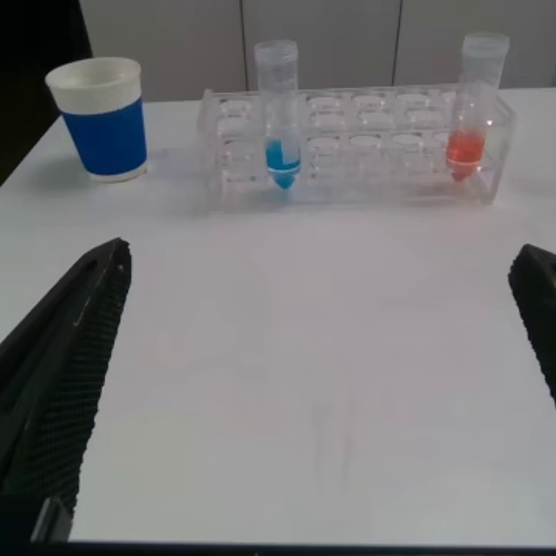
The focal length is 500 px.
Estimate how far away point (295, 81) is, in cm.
37.5
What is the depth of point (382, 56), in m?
1.294
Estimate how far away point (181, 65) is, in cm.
122.6
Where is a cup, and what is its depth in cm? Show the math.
Position in the image: (116, 144)
Edge pixels: (91, 59), (100, 181)
Span in pixels = √((100 - 91)² + (181 - 59)²) = 122 px
Physical span ≈ 10.8 cm
Depth = focal length × physical span / span in pixels = 500 × 10.8 / 122 = 44.3 cm
